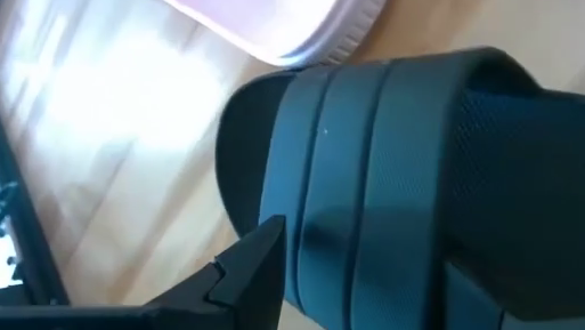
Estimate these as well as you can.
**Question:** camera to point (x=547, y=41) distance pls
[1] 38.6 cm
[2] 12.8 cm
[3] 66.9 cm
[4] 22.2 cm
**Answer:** 2

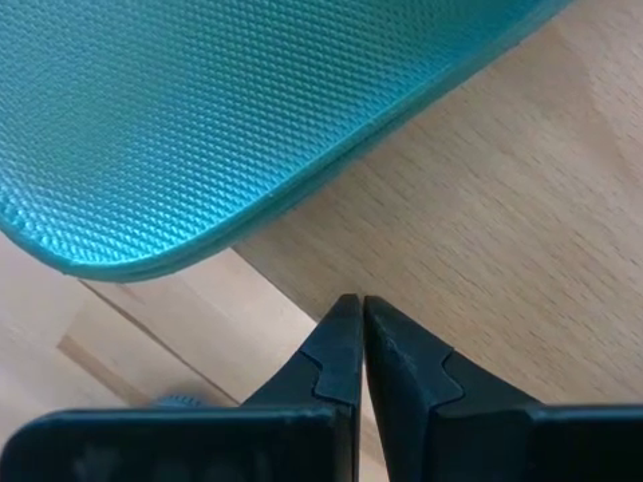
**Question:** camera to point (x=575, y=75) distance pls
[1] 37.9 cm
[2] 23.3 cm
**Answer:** 2

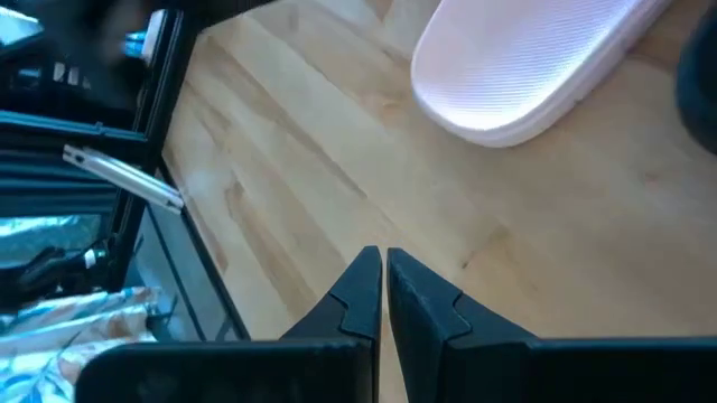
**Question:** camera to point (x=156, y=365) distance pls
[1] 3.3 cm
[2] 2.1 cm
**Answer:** 1

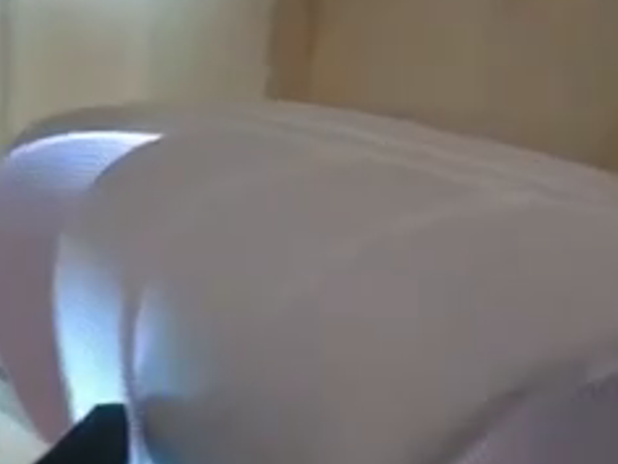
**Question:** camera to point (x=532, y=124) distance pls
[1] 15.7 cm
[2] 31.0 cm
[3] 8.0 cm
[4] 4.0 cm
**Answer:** 1

